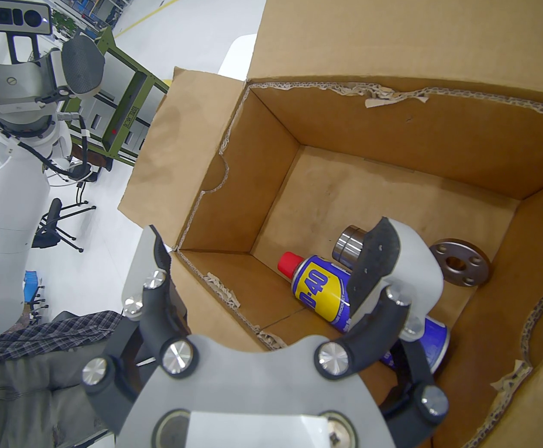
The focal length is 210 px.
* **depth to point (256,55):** 21.5 cm
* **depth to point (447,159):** 20.0 cm
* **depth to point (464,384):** 13.8 cm
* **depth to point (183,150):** 25.1 cm
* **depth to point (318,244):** 31.7 cm
